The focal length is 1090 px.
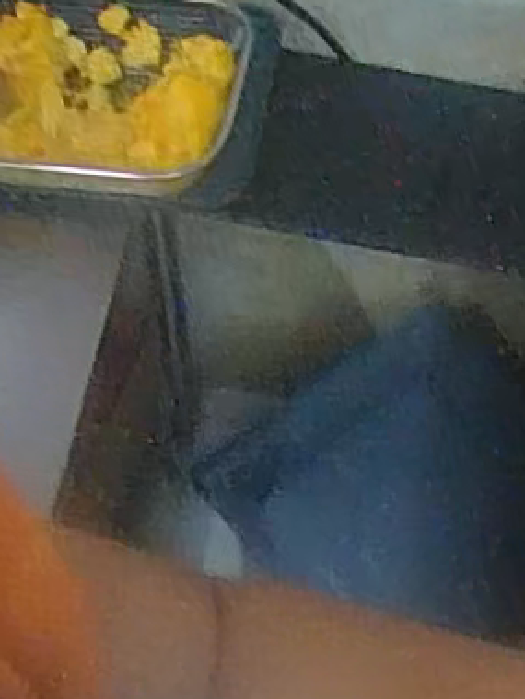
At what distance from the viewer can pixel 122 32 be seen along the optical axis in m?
0.935

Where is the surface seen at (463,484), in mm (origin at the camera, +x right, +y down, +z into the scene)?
(228, 154, 1229)

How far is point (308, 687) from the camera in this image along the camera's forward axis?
1.308ft

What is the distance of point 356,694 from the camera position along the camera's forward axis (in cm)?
38.4

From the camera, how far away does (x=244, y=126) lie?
3.151ft

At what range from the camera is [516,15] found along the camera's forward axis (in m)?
0.955

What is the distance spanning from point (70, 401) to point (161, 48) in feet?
1.049

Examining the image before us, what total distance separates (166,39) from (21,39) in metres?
0.120

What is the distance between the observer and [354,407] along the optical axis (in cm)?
126.3

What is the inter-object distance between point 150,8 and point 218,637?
2.128ft

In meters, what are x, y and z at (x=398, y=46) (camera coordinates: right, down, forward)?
(0.123, -0.274, 0.981)

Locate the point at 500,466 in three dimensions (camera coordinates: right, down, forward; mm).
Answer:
(270, 133, 1228)

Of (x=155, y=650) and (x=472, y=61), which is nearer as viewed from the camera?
(x=155, y=650)

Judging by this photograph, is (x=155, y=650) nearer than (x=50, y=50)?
Yes

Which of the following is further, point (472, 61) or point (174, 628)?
point (472, 61)

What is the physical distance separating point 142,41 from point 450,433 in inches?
22.59

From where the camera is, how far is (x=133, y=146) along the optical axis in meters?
0.844

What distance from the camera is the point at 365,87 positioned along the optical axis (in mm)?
998

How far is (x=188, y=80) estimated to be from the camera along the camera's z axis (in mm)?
902

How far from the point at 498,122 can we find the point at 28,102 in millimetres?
419

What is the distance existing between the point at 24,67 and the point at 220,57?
159 mm
